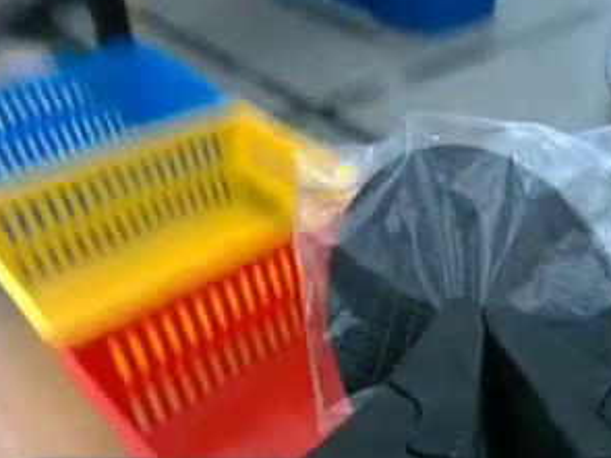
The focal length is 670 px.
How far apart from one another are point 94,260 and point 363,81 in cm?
223.3

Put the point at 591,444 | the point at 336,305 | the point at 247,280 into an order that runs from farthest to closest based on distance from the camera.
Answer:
the point at 247,280
the point at 336,305
the point at 591,444

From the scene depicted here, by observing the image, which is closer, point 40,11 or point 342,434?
point 342,434

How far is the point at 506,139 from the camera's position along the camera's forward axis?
0.416 feet

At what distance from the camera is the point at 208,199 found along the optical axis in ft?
1.276

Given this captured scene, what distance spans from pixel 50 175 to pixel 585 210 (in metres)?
0.274

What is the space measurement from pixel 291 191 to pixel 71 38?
13.23 inches

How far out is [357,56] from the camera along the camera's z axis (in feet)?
8.851

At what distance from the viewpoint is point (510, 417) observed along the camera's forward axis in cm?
8.0

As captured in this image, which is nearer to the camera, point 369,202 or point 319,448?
point 319,448

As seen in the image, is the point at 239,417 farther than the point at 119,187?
No

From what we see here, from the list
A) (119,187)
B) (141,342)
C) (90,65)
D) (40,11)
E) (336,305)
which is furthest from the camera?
(40,11)

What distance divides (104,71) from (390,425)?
425 mm

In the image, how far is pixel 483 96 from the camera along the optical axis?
94.46 inches

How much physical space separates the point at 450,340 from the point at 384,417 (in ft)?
0.075

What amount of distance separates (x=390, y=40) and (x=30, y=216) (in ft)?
8.807

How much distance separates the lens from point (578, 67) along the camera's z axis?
104.18 inches

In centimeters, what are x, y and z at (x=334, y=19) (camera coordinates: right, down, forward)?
(14.0, -95.8, 305.4)

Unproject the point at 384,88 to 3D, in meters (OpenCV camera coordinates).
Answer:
(0.297, -0.523, 2.459)

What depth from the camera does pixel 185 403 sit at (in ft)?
0.916

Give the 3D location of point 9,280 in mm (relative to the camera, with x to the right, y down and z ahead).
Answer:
(-108, 19, 268)

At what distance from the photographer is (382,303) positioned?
0.117 metres

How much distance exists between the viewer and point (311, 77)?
2.528m
